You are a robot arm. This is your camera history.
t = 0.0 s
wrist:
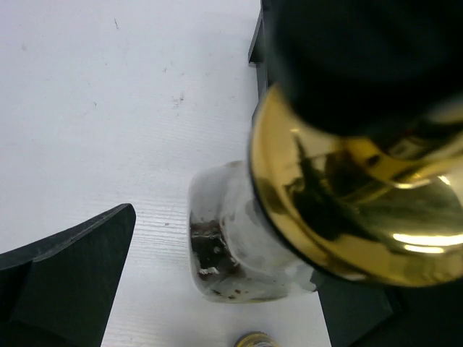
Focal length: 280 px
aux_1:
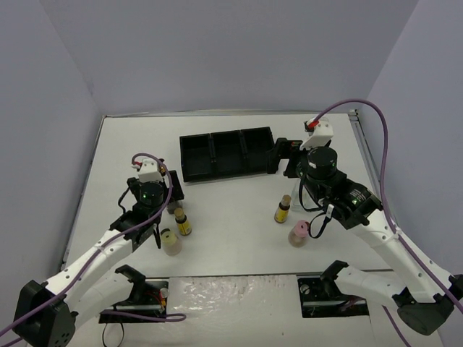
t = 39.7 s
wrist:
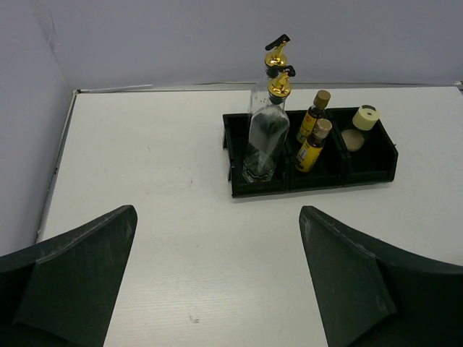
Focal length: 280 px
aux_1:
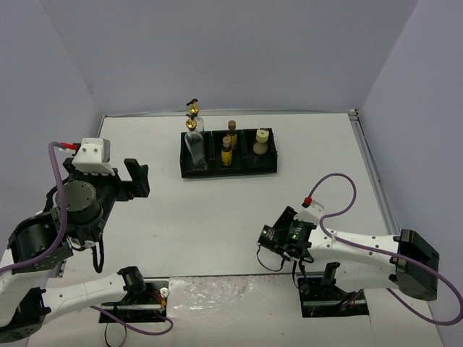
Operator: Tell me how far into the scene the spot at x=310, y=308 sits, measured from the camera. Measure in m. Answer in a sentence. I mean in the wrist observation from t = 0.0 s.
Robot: I'd estimate 0.271 metres.
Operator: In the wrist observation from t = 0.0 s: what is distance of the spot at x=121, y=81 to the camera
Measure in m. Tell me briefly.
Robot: Depth: 0.325 metres.
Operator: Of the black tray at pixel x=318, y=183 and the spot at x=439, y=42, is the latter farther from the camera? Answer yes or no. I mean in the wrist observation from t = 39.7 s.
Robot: Yes
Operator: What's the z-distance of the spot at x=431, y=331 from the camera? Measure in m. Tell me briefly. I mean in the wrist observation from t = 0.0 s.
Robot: Somewhere near 0.060 metres.
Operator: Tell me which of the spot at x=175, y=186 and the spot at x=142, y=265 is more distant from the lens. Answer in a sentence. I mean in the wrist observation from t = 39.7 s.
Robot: The farther one is the spot at x=175, y=186.
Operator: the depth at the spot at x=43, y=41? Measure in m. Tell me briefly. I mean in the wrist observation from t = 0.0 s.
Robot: 0.330 metres, roughly.
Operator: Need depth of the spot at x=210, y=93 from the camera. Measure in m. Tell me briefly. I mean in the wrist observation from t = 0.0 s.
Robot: Close to 0.335 metres.
